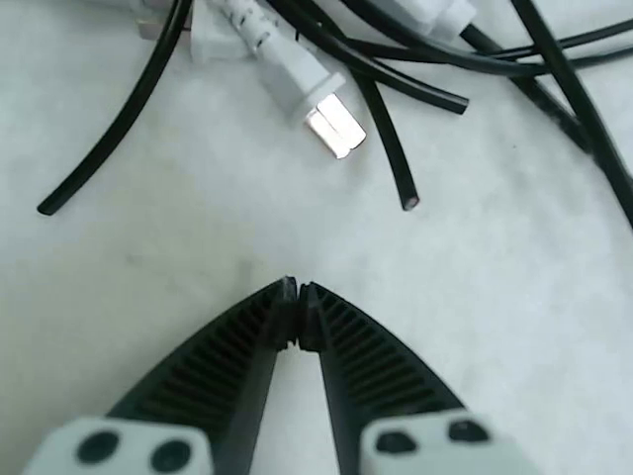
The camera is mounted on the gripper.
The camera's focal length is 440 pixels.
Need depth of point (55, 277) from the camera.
I'd estimate 133 millimeters.
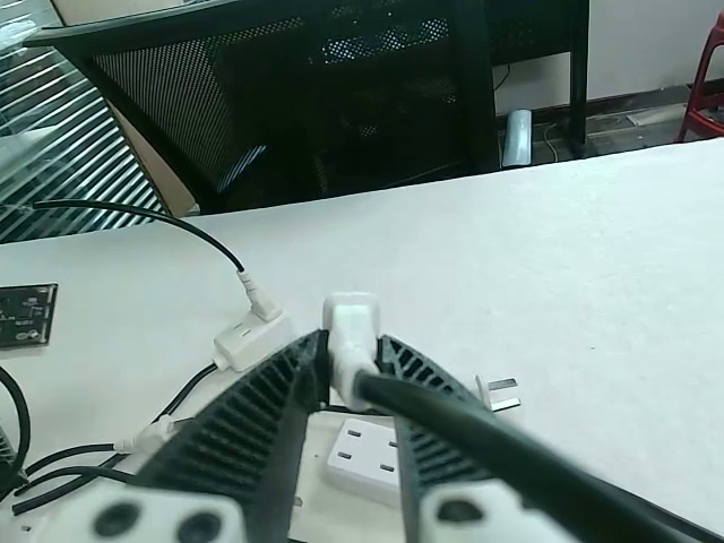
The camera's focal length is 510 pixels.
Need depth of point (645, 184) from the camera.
I'd estimate 405 millimeters.
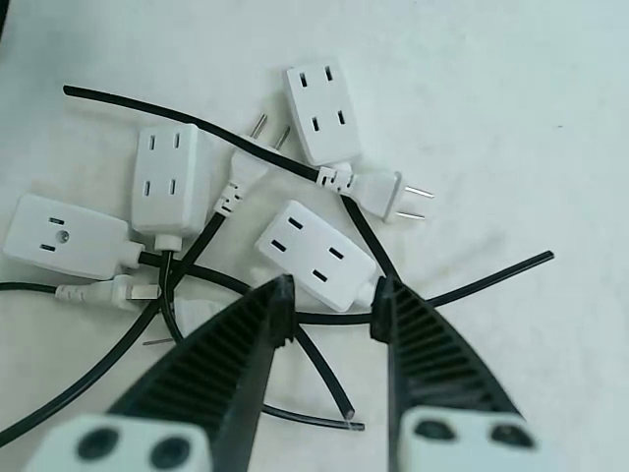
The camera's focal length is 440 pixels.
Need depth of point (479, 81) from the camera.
I'd estimate 228 millimeters.
